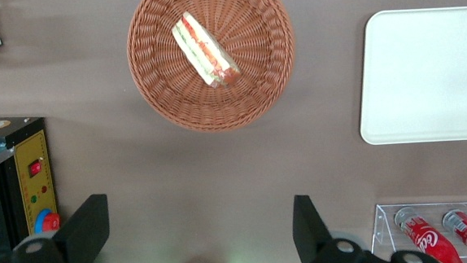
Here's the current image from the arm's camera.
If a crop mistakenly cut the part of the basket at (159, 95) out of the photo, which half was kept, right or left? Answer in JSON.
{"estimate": "right"}
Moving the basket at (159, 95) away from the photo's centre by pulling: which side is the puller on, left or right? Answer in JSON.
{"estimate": "left"}
